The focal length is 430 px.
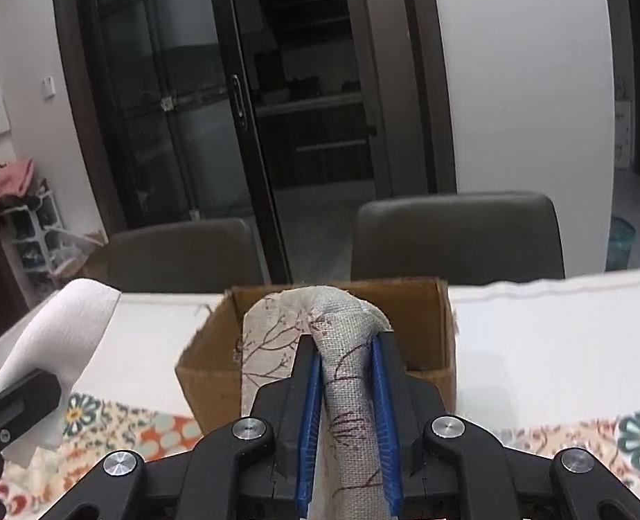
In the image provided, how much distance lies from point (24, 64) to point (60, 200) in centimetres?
72.0

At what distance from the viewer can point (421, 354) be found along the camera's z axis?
1.468ft

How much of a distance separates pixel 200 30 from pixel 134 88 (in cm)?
41.3

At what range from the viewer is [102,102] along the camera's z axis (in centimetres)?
166.5

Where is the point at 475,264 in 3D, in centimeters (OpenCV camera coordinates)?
(26.5, 0.9, 69.8)

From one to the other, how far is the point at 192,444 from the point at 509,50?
4.391 feet

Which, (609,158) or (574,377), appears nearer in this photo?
(574,377)

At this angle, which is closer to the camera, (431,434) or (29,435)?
(431,434)

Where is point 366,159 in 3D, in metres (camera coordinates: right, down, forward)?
(0.375, -0.810, 3.376)

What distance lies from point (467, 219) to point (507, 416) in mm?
383

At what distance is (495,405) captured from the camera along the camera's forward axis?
42.9cm

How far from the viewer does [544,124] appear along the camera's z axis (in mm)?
1219

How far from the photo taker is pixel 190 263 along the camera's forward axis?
82.9cm

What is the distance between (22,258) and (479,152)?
7.050ft

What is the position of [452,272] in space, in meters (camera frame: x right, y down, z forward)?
(0.227, 0.023, 0.711)

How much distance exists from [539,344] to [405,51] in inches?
50.13

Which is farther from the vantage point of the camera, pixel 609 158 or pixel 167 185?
pixel 167 185

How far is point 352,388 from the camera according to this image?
0.353 feet

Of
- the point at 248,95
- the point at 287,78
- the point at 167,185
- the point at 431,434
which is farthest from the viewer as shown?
the point at 287,78

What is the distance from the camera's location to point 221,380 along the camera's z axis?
0.331 metres

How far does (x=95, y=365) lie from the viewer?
0.627m

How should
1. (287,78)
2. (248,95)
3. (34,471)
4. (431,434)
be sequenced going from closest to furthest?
(431,434), (34,471), (248,95), (287,78)

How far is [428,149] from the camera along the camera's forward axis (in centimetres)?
151.9
